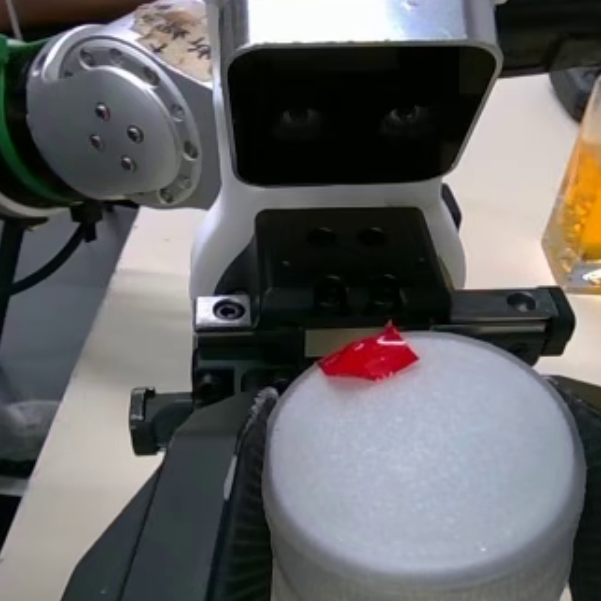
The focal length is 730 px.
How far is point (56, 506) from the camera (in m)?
0.302
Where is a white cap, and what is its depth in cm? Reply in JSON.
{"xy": [424, 491], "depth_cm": 8.0}
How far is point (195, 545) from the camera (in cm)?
6.5
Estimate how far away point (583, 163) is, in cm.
40.1
